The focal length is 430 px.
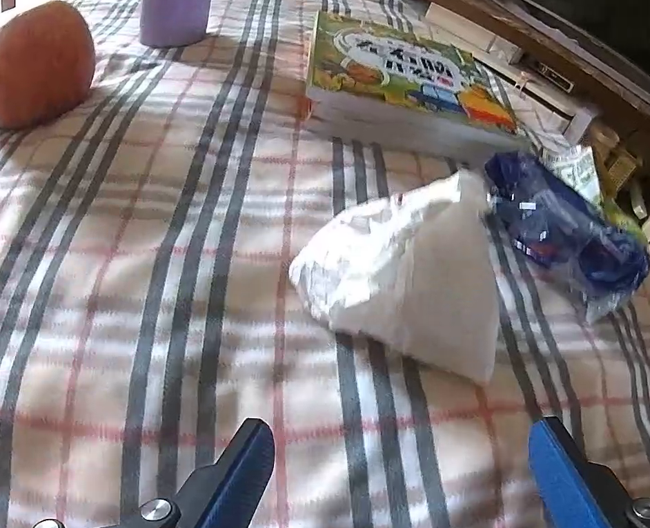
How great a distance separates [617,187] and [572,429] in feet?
3.96

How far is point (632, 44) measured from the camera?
863 mm

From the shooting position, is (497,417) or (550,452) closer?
(550,452)

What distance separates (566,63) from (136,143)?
1144 millimetres

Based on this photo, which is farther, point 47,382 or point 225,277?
point 225,277

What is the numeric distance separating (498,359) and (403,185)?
0.12 metres

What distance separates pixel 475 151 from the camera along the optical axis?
289 millimetres

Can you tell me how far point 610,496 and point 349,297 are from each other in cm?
11.2

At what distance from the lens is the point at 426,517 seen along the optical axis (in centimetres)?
13.2

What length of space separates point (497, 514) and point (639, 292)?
7.85 inches

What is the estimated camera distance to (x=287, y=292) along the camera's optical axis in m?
0.19

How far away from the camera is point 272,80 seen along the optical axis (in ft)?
1.03

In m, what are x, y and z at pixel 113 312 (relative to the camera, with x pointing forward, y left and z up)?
(0.168, 0.090, -0.018)

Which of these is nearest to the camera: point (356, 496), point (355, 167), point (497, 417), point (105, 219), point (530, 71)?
point (356, 496)

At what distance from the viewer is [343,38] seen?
328 mm

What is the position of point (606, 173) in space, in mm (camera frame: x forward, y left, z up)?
(1078, -819, 295)

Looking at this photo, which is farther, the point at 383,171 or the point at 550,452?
the point at 383,171

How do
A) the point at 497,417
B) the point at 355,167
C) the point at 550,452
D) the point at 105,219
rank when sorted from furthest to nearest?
the point at 355,167 → the point at 105,219 → the point at 497,417 → the point at 550,452

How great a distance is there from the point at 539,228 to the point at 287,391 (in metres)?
0.15

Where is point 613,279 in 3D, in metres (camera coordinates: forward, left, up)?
(0.184, -0.143, -0.005)

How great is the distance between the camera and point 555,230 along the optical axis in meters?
0.20

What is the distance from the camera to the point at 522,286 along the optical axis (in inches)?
8.68

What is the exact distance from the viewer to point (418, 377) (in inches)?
6.74
